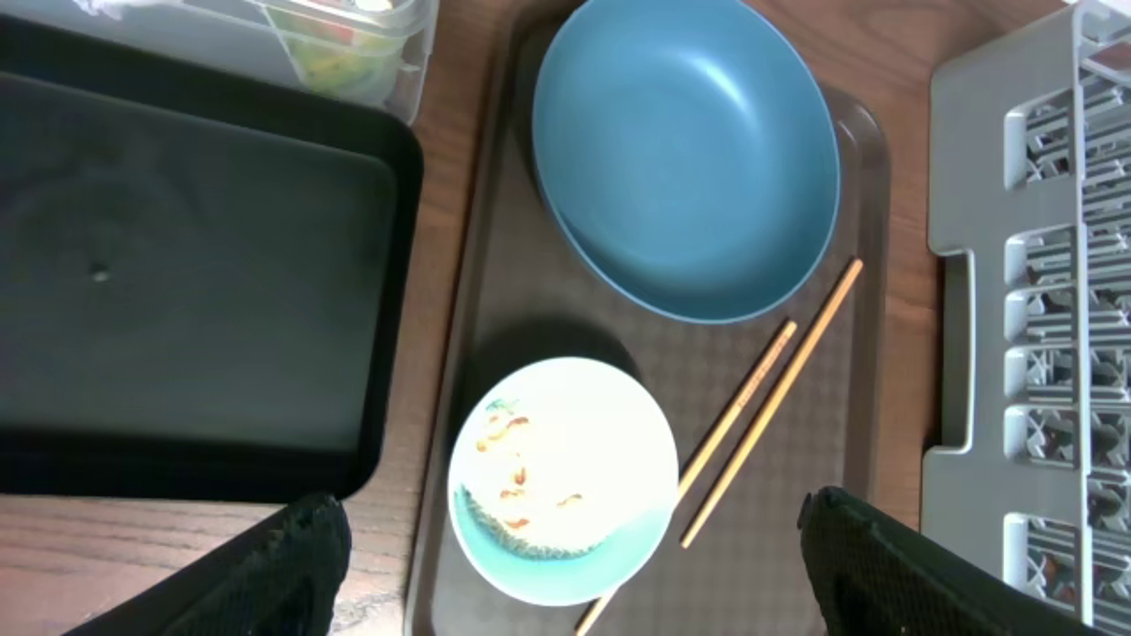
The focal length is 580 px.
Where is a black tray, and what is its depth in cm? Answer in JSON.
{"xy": [209, 191], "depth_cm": 28.0}
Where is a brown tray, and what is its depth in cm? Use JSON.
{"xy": [539, 310], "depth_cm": 33.4}
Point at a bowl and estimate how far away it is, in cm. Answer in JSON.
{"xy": [555, 389], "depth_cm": 31.2}
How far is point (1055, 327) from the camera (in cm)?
36.5
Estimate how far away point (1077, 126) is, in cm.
37.4
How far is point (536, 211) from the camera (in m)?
0.339
